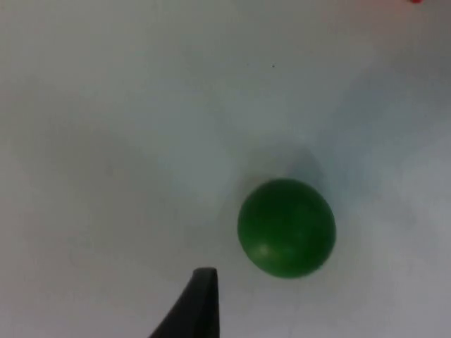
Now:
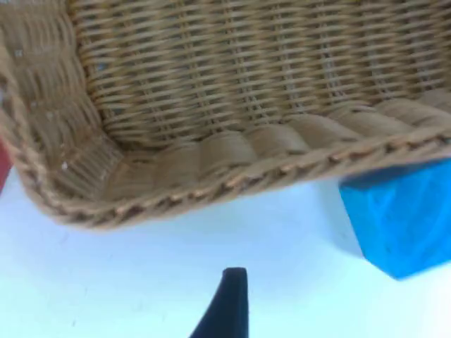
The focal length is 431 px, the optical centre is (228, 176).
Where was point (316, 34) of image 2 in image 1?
out of view
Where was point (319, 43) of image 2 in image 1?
out of view
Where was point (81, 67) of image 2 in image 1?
out of view
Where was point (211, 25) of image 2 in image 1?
out of view
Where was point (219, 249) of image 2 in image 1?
out of view
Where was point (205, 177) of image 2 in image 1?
out of view
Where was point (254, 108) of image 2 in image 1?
out of view
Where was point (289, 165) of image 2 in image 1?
out of view
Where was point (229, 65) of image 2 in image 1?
out of view
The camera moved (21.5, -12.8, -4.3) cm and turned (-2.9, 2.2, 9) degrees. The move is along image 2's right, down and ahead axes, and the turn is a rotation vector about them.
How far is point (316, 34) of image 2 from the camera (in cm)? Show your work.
Match in image 1: out of view, so can't triangulate
Estimated depth ~ 23.8 cm
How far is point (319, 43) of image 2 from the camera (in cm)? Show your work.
Match in image 1: out of view, so can't triangulate
Estimated depth ~ 23.9 cm
